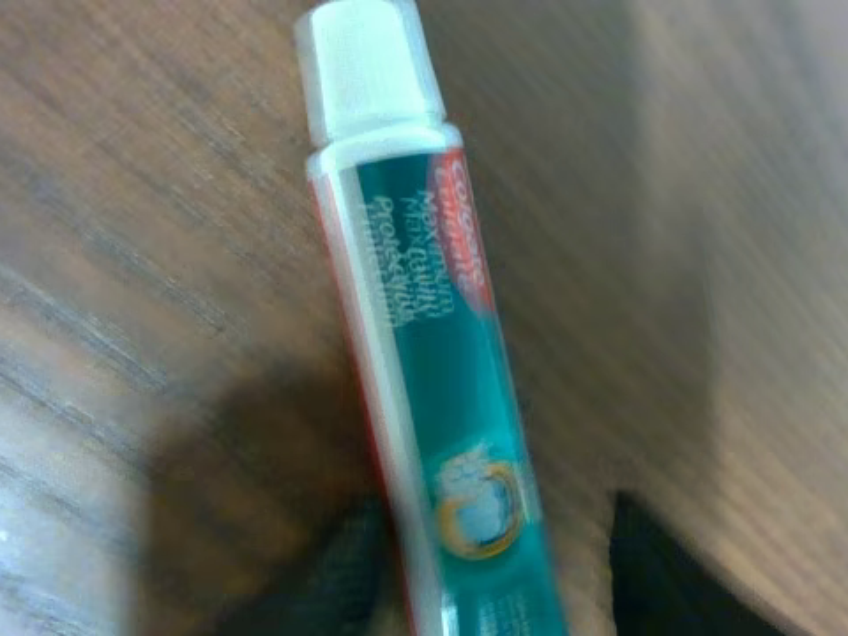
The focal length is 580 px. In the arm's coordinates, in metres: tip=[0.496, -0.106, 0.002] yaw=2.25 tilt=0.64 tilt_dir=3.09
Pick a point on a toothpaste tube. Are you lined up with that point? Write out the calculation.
Toothpaste tube: pixel (424, 354)
Going straight down, the gripper lands at: (476, 522)
Gap right in the image ≈ -0.012 m
Gap up in the image ≈ 0.028 m
Image right, in the arm's axes = (cos(yaw), sin(yaw)) = (cos(2.25), sin(2.25)) = (-0.628, 0.778)
Image up, in the arm's axes = (-sin(yaw), cos(yaw)) = (-0.778, -0.628)
Move = gap right × image right + gap up × image up = -0.012 × (-0.628, 0.778) + 0.028 × (-0.778, -0.628) = (-0.014, -0.027) m
Target = tip + move = (0.496, -0.106) + (-0.014, -0.027) = (0.482, -0.133) m
Distance to move = √((-0.014)² + (-0.027)²) = 0.030 m
Lined up (within 0.02 m)? 0.030 ≥ 0.02, so no
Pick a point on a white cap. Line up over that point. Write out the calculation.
White cap: pixel (368, 66)
Going straight down, the gripper lands at: (476, 522)
Gap right in the image ≈ -0.019 m
Gap up in the image ≈ 0.072 m
Image right, in the arm's axes = (cos(yaw), sin(yaw)) = (cos(2.25), sin(2.25)) = (-0.628, 0.778)
Image up, in the arm's axes = (-sin(yaw), cos(yaw)) = (-0.778, -0.628)
Move = gap right × image right + gap up × image up = -0.019 × (-0.628, 0.778) + 0.072 × (-0.778, -0.628) = (-0.044, -0.060) m
Target = tip + move = (0.496, -0.106) + (-0.044, -0.060) = (0.452, -0.166) m
Distance to move = √((-0.044)² + (-0.060)²) = 0.074 m
Lined up before moving (within 0.02 m)? 0.074 ≥ 0.02, so no
